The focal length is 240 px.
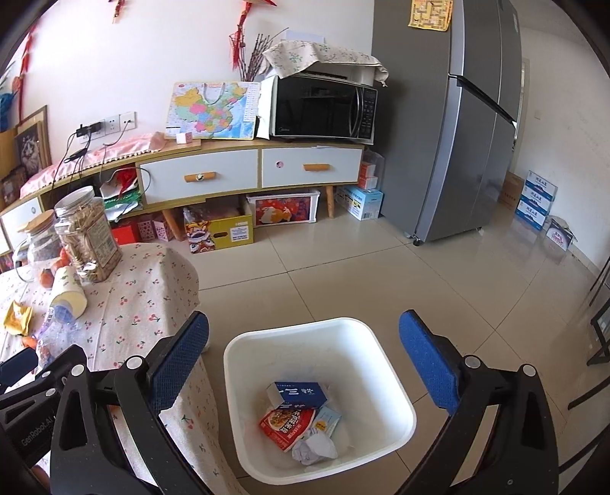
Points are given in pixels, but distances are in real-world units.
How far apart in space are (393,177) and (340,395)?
1.02 metres

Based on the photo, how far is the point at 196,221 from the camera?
858 mm

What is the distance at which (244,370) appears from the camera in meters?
0.33

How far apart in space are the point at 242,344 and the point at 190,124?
0.95 metres

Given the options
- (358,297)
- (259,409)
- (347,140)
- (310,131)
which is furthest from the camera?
(347,140)

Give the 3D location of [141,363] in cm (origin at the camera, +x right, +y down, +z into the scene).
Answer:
(-5.7, 4.0, 6.0)

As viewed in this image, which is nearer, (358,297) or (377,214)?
(358,297)

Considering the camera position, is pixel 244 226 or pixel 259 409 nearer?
pixel 259 409

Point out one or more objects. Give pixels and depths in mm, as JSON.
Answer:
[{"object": "bin", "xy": [397, 385], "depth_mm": 263}]

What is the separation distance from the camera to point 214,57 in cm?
73.4

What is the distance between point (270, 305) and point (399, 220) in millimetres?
790

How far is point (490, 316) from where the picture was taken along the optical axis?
0.68 metres

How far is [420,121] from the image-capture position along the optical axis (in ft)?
2.74

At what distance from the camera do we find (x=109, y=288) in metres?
0.28

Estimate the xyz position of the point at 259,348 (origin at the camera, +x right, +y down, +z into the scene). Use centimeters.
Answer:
(-7.0, 15.1, 33.0)

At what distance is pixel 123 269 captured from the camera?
321 millimetres

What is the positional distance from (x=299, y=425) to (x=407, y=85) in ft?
4.27

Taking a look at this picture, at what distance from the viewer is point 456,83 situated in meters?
0.60
